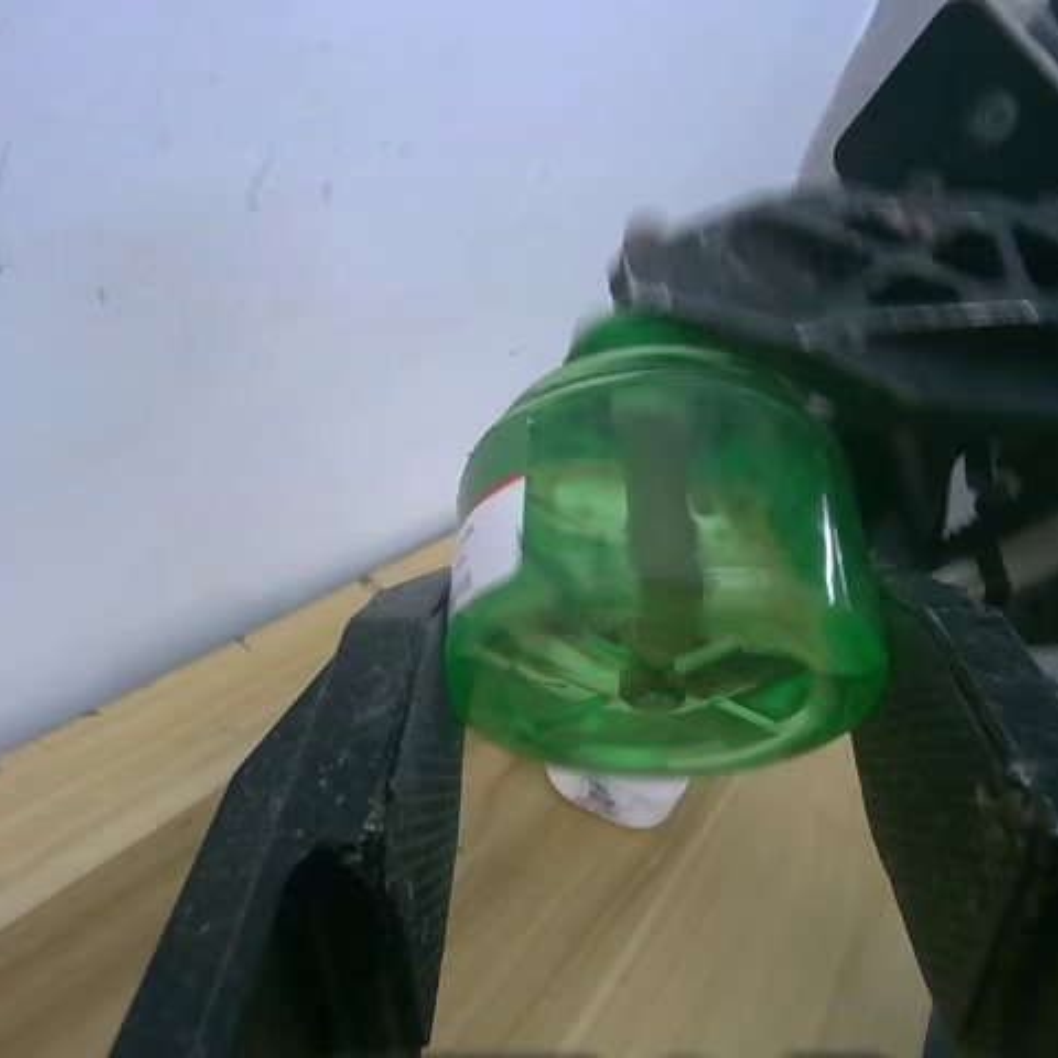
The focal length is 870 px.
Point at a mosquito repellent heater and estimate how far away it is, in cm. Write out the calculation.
Position in the image: (618, 796)
Edges: (560, 794), (674, 805)
Span in pixels = √((674 - 560)² + (805 - 794)²) = 115 px
Physical span ≈ 4.5 cm
Depth = focal length · physical span / span in pixels = 870 · 4.5 / 115 = 34.0 cm
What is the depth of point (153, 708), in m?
0.293
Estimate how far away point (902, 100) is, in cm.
12.6
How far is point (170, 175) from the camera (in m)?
0.270
